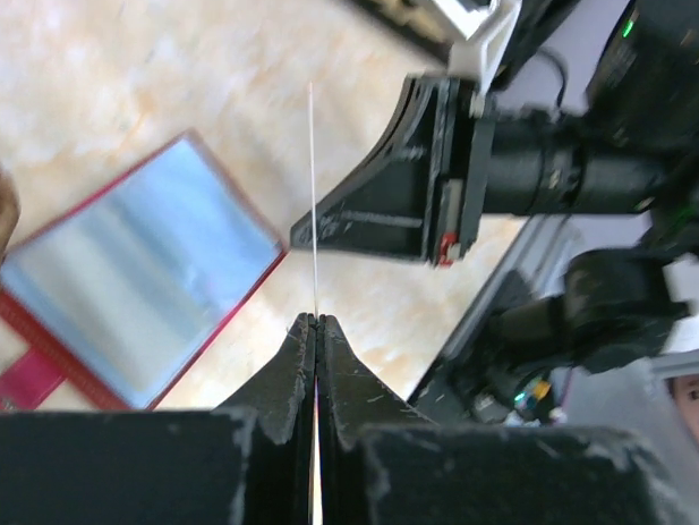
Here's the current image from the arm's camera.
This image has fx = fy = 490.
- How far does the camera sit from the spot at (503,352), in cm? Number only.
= 45.4
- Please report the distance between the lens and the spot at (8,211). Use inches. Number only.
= 6.2
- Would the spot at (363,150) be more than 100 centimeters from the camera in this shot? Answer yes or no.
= no
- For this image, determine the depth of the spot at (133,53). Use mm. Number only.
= 310
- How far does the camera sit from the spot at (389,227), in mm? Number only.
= 287
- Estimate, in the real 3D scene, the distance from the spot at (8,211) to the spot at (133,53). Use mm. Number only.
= 196
